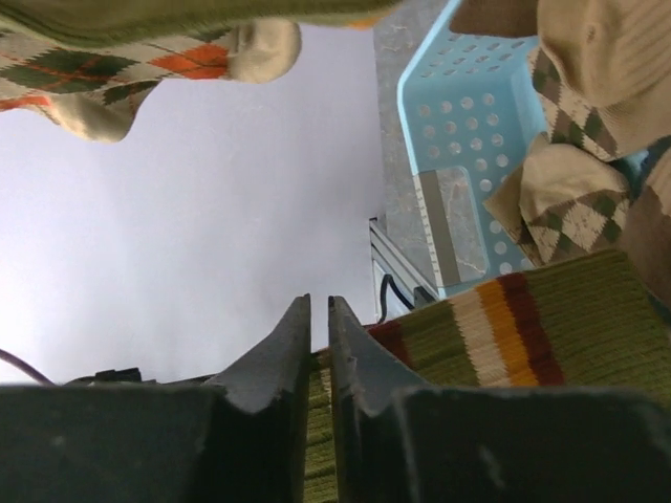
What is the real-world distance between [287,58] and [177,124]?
0.48 m

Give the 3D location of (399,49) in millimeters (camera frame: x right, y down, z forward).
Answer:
(72, -226, 509)

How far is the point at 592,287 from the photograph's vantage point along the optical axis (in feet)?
0.49

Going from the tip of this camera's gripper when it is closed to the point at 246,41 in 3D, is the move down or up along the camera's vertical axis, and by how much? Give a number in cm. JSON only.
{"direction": "up", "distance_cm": 11.9}

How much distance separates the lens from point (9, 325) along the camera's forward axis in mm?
709

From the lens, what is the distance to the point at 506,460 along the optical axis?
0.102ft

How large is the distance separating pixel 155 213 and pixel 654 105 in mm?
645

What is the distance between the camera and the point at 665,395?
0.14m

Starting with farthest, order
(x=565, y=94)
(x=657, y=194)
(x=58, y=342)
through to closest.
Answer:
(x=58, y=342), (x=565, y=94), (x=657, y=194)

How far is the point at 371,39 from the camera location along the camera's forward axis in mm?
660

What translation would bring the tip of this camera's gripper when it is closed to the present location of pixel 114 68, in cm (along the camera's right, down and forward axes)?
(-9.6, -10.1, 5.5)

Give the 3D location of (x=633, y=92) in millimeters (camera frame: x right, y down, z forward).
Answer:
(135, -72, 207)

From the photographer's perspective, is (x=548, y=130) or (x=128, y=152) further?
(x=128, y=152)

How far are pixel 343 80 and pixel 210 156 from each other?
0.23 meters

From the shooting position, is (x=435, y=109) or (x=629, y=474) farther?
(x=435, y=109)

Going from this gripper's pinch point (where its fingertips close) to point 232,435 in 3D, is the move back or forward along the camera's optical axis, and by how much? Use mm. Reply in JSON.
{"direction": "back", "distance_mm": 107}

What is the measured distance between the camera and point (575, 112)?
0.25 meters

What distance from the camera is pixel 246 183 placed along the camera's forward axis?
27.76 inches

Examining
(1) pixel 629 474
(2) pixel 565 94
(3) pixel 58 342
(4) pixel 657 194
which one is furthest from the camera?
(3) pixel 58 342

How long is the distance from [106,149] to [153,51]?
504 mm

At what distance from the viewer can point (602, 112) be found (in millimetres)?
226

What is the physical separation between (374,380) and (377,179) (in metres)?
0.69

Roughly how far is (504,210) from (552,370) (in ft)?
0.60

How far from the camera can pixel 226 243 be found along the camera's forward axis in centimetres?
73.8

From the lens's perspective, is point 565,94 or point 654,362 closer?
point 654,362

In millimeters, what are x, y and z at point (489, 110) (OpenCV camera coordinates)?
(106, -98, 316)

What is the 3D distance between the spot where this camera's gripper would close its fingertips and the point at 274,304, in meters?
0.67
